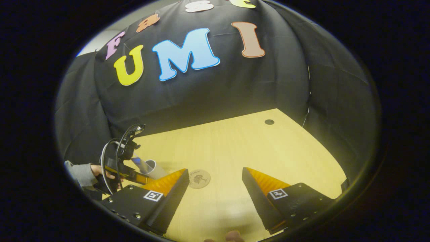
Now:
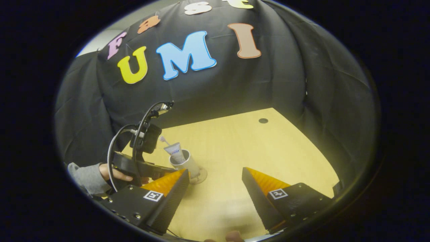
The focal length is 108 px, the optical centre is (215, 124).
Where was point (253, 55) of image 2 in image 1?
[257, 54]
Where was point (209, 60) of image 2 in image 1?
[212, 59]
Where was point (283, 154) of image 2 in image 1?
[294, 157]
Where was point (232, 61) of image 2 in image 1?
[236, 60]
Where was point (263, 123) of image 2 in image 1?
[269, 125]
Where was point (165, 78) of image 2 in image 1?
[161, 78]
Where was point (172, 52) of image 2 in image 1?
[170, 50]
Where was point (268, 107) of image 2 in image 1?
[272, 108]
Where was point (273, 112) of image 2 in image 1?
[278, 113]
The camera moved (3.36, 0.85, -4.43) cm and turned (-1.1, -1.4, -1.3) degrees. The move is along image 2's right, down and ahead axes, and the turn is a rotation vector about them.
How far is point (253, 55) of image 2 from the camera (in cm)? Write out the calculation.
Match in image 1: (257, 54)
Lens distortion: too large to triangulate
Estimated depth ≈ 47.7 cm
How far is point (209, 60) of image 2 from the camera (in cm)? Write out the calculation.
Match in image 1: (212, 59)
Lens distortion: too large to triangulate
Estimated depth ≈ 51.9 cm
